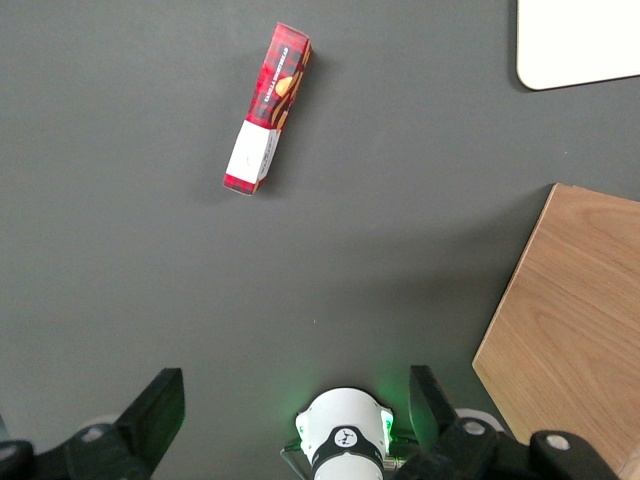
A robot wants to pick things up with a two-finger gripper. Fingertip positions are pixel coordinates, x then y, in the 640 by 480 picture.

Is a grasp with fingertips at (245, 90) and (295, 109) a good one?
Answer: Yes

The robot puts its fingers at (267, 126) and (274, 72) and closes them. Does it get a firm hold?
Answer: No

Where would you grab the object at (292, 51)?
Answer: [[237, 100], [293, 126]]

